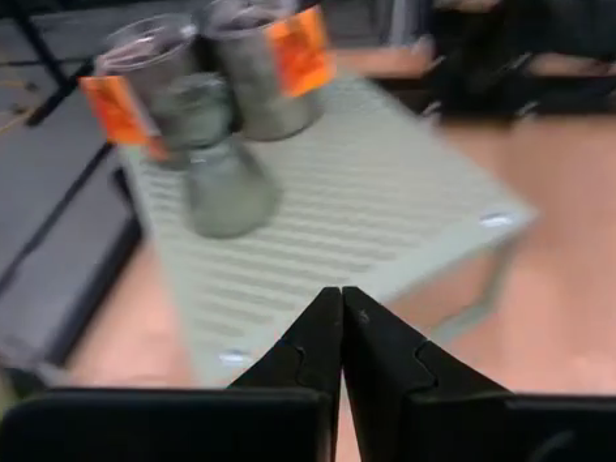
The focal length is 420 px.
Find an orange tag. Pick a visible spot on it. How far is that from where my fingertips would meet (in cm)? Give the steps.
Where the fingertips would meet: at (338, 306), depth ≈ 11.0 cm
Orange tag: at (296, 35), depth ≈ 28.5 cm
Forward = object depth − fingertip depth = 28.5 − 11.0 = 17.5 cm
Right of the fingertips ≈ -1.1 cm
Down from the fingertips ≈ -15.2 cm
Total distance = √(forward² + right² + down²) = √(17.5² + (-1.1)² + (-15.2)²) = 23.2 cm
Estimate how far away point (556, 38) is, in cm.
29.4
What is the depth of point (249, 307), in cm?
24.4
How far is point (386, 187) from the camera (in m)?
0.287
